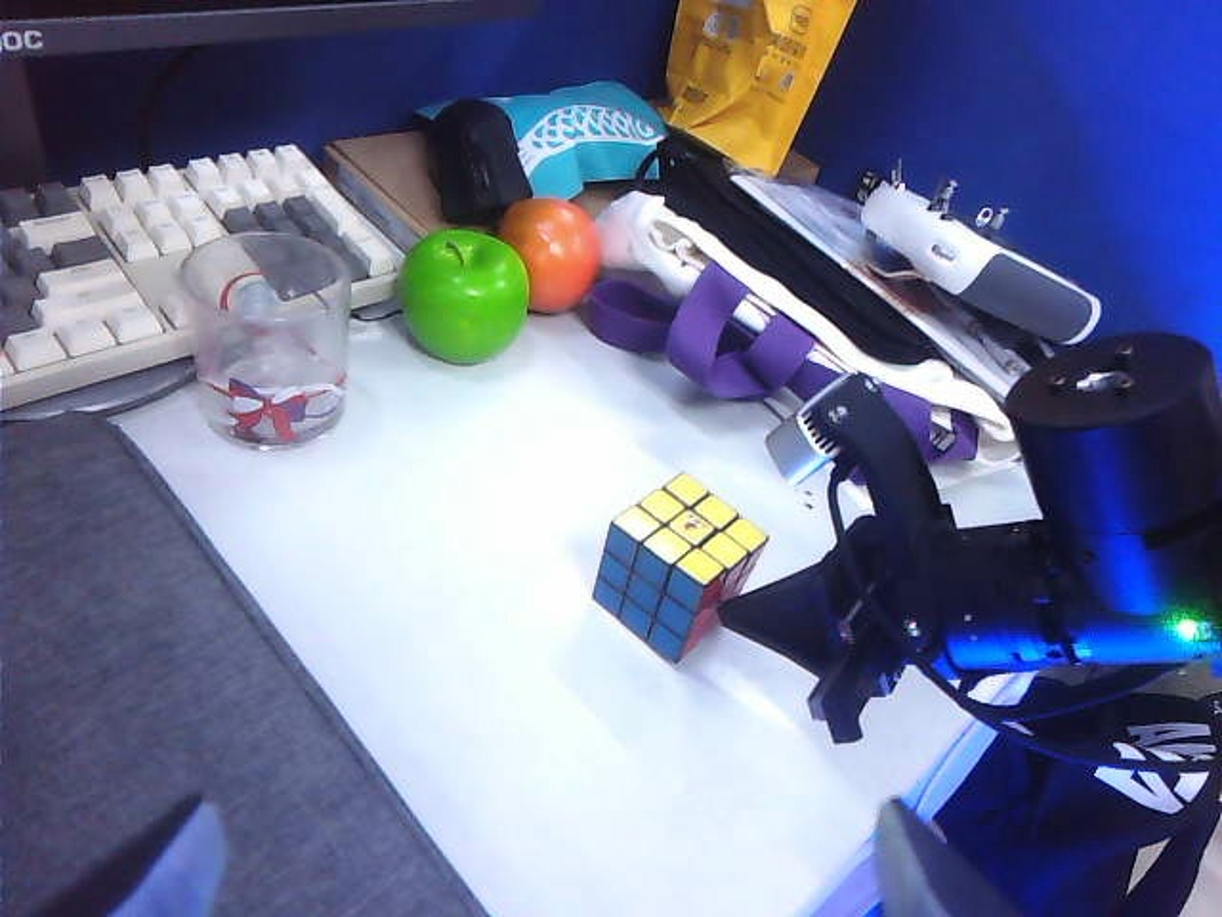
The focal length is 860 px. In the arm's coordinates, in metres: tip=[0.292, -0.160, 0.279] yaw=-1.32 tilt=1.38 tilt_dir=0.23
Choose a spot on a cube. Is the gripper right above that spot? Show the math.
Cube: at (678, 564)
Where the gripper would land: below the image
Error right in the image ≈ 0.062 m
Error up in the image ≈ 0.227 m
Image right, in the arm's axes = (cos(yaw), sin(yaw)) = (cos(-1.32), sin(-1.32)) = (0.248, -0.969)
Image up, in the arm's axes = (-sin(yaw), cos(yaw)) = (0.969, 0.248)
Move = error right · image right + error up · image up = 0.062 · (0.248, -0.969) + 0.227 · (0.969, 0.248) = (0.235, -0.004) m
New position = tip + move = (0.292, -0.160) + (0.235, -0.004) = (0.527, -0.164) m
Length of the move = √(0.235² + (-0.004)²) = 0.235 m
Lined up (within 0.02 m)? 0.235 ≥ 0.02, so no
